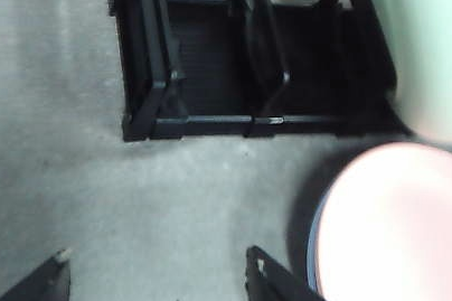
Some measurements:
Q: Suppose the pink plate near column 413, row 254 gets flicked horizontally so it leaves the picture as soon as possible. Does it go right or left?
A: Right.
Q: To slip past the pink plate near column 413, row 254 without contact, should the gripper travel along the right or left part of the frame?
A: Left.
